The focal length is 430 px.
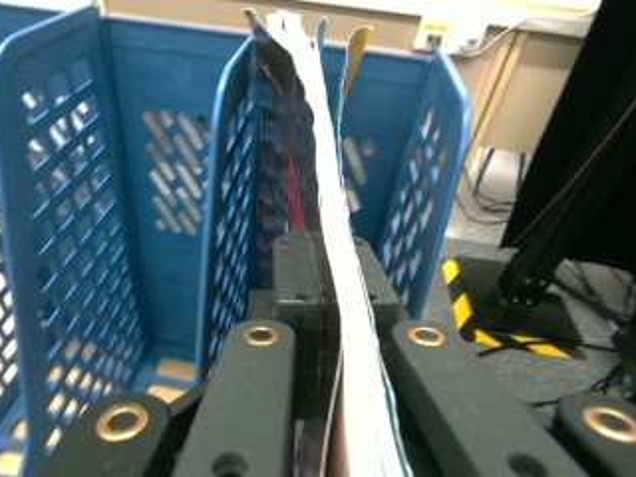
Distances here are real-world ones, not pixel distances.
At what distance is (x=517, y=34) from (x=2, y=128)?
1318 mm

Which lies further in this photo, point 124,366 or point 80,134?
point 124,366

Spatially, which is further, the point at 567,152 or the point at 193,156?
the point at 567,152

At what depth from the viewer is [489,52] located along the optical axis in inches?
48.03

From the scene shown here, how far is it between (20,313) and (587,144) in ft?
3.92

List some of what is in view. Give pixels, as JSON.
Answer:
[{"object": "white pages", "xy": [320, 116]}]

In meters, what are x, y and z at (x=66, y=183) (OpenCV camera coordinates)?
(-0.121, -0.026, 0.198)

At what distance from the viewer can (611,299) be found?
142.3 centimetres

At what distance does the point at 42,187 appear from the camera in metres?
0.18

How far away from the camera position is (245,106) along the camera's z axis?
0.608ft

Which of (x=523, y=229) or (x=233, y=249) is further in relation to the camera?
(x=523, y=229)

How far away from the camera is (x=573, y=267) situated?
148.8cm

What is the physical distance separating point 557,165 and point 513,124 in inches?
11.18

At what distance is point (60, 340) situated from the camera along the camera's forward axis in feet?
0.69

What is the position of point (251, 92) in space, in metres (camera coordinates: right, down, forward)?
(-0.030, -0.066, 0.192)

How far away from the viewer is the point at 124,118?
0.770 ft

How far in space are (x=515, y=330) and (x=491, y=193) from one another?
0.62m

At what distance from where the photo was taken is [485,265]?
1480 mm
